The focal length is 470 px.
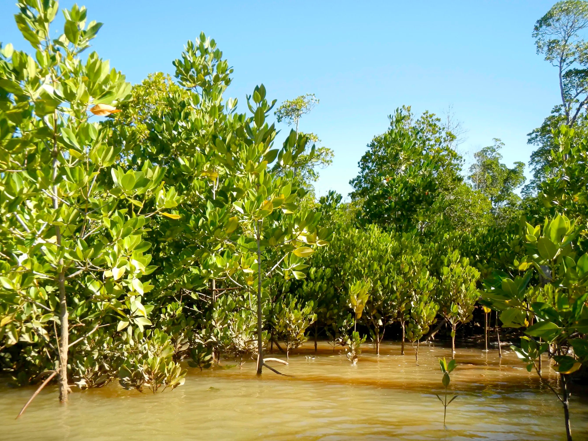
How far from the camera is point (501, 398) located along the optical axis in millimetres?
5940

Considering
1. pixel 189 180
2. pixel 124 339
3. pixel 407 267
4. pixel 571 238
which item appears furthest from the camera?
pixel 407 267

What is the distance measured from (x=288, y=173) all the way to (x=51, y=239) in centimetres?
342

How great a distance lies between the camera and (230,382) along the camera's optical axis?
22.0 feet

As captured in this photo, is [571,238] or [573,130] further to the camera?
[573,130]

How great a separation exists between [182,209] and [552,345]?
5.93 meters

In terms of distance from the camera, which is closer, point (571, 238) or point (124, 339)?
point (571, 238)

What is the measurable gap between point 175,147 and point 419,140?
10955mm

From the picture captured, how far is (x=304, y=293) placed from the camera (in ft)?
32.0

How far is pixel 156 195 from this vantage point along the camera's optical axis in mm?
5151

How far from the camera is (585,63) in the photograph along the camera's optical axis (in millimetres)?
24499

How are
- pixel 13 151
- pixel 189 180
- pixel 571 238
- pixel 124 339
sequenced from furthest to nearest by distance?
pixel 189 180
pixel 124 339
pixel 13 151
pixel 571 238

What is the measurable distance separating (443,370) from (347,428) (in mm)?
1079

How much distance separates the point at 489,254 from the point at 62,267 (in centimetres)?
1000

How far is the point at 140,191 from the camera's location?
464 centimetres

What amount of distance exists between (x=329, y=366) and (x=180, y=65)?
5.75 meters

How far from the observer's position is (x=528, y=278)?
9.73 ft

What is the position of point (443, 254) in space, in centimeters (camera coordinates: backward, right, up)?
(-1164, 370, -84)

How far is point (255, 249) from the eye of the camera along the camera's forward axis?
21.6 feet

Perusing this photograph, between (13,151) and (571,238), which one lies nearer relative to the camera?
(571,238)

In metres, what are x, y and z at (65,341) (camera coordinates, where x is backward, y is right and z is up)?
(-4.93, -2.42, -1.29)

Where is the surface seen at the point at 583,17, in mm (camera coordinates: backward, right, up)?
(-24199, 14910, 10456)

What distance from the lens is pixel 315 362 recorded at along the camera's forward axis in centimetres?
865
